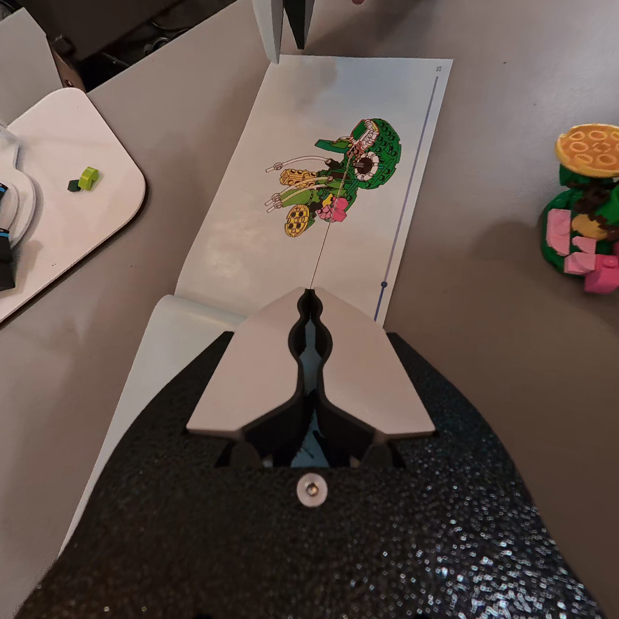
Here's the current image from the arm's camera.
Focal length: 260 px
<question>Going by depth from the camera, is the white rounded tray seen at (x=100, y=228) the nearer one relative to pixel (x=564, y=107)?</question>
<answer>no</answer>
<question>Tell me which of the open instruction booklet seen at (x=254, y=254) and pixel (x=194, y=162) sits nearer to the lens.</question>
<answer>It looks like the open instruction booklet seen at (x=254, y=254) is nearer.</answer>
<question>Order pixel (x=281, y=459) and pixel (x=156, y=323) by distance to the camera: which is closest?</question>
<answer>Pixel (x=281, y=459) is closest.</answer>
<question>distance from the partly built lego model seen at (x=583, y=217) to pixel (x=156, y=323)?</question>
<answer>About 228 mm apart.</answer>
<question>Distance of the partly built lego model seen at (x=583, y=217) from the lens?</question>
<answer>Roughly 120 mm.</answer>
<question>If you measured from the camera, would pixel (x=594, y=347) or pixel (x=10, y=92) be closer?</question>
<answer>Pixel (x=594, y=347) is closer.</answer>
<question>Could you work out the distance between the white rounded tray seen at (x=100, y=228) and the open instruction booklet seen at (x=254, y=254)?</question>
<answer>Roughly 115 mm.</answer>
<question>How far back from the lens is pixel (x=324, y=388)?</question>
<answer>Close to 74 mm.</answer>
